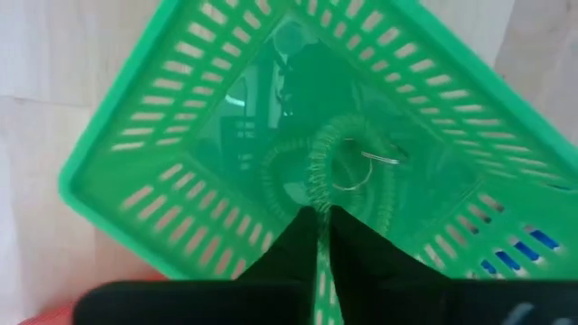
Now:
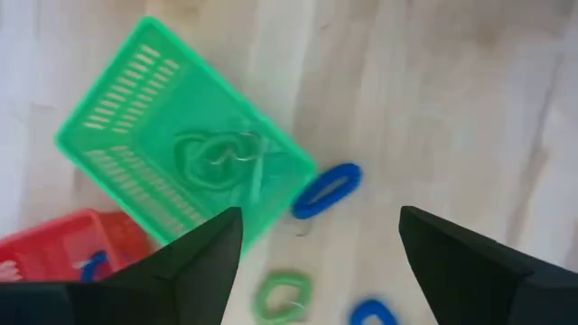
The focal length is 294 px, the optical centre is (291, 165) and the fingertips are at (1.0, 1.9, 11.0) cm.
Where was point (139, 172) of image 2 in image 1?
[209, 211]
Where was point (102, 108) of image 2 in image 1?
[145, 111]
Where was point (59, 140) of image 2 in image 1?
[69, 187]
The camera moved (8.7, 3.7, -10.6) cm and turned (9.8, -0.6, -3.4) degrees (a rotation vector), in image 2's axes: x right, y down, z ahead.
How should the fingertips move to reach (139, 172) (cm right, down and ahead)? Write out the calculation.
In image 1: (209, 211)
Lens distortion: small
Without the rotation = (209, 211) rotated by (-9.8, 0.6, 3.4) degrees = (205, 259)
Shift in y = 259 - 172 = 87 px
Pixels from centre = 259 - 165 = 94 px
Depth = (focal length · move down - pixels from centre · move ahead) / shift = (294 · 3.7 - 94 · (-10.6)) / 87 = (1087.8 - (-996.4)) / 87 = 2084.2 / 87 = 24.0 cm
Right of the camera = (x - centre x) · depth / focal length = (139 - 291) · 24.0 / 294 = -12.4 cm
Down from the camera = (y - centre y) · depth / focal length = (172 - 165) · 24.0 / 294 = 0.6 cm
Offset = (right, down, depth) - fingertips = (-12.4, 0.6, 24.0) - (1.0, 1.9, 11.0) = (-13.4, -1.3, 13.0) cm
Would closing now pinch that exact spot? no
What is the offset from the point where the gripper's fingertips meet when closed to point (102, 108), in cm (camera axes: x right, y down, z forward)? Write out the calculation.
In image 1: (145, 111)
Lens distortion: small
Without the rotation = (145, 111) rotated by (-9.8, 0.6, 3.4) degrees = (153, 154)
Shift in x = 153 - 102 = 51 px
Pixels from centre = 153 - 291 = -138 px
Depth = (focal length · move right - pixels from centre · move ahead) / shift = (294 · 8.7 - (-138) · (-10.6)) / 51 = (2557.8 - 1462.8) / 51 = 1095 / 51 = 21.5 cm
Right of the camera ≈ -14.0 cm
Down from the camera ≈ -4.2 cm
Offset = (right, down, depth) - fingertips = (-14.0, -4.2, 21.5) - (1.0, 1.9, 11.0) = (-15.0, -6.1, 10.5) cm
Would closing now pinch that exact spot? no
